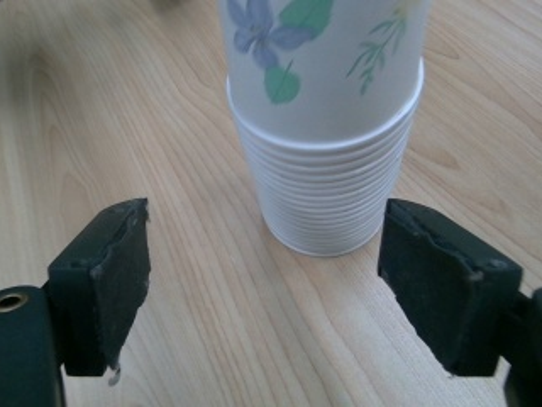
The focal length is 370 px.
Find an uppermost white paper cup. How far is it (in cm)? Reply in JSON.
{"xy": [324, 55], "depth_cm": 9.8}
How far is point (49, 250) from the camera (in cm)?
24.9
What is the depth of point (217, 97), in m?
0.286
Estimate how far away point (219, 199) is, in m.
0.240
